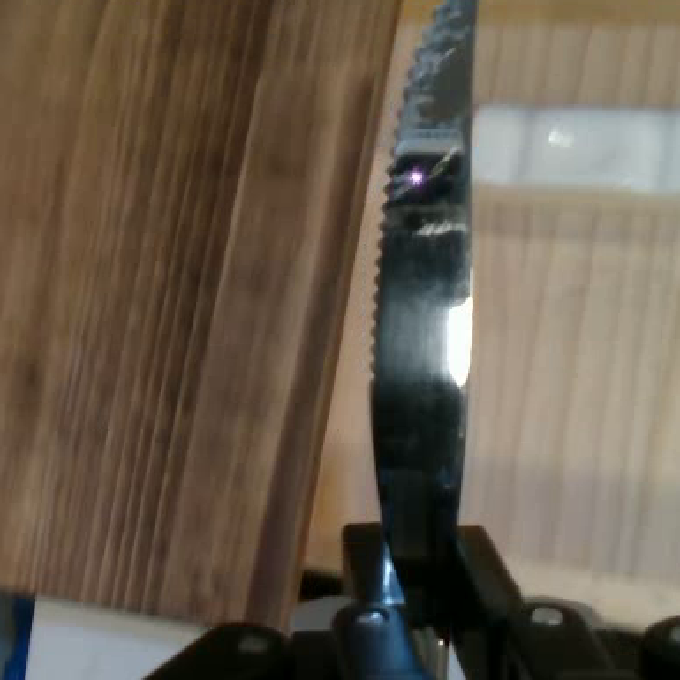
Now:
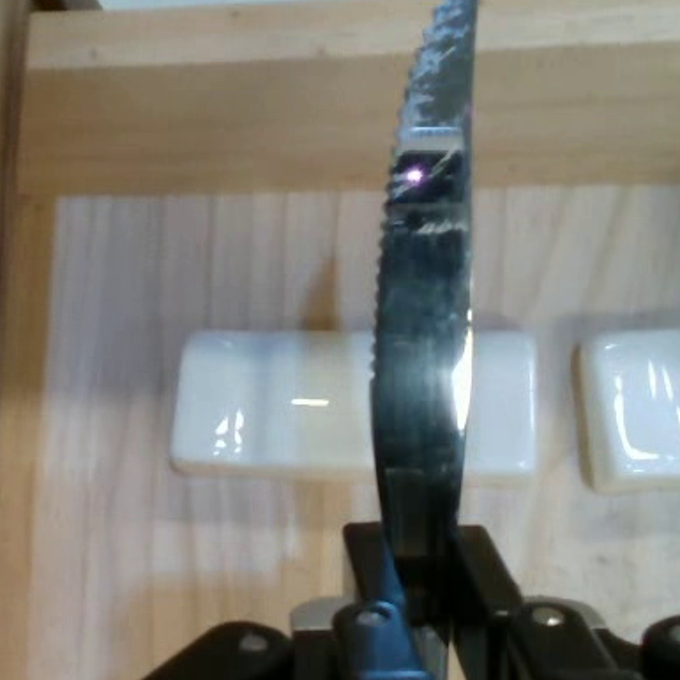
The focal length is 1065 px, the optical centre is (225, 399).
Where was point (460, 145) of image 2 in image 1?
moved
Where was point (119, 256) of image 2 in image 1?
hidden
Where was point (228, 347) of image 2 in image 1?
[506, 111]
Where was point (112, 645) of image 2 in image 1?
hidden
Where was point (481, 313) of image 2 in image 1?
[679, 106]
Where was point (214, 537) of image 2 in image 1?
[479, 240]
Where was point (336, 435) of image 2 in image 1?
[573, 165]
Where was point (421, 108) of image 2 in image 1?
moved
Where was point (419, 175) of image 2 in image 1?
moved
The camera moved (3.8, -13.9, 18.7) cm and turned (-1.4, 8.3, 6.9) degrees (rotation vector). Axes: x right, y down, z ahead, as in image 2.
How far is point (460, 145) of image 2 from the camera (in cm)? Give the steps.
Match in image 1: it moved, so can't triangulate
Depth by eye ≈ 15.8 cm
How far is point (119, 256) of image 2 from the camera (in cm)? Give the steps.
Match in image 1: hidden, so can't triangulate
Depth by eye ≈ 34.9 cm
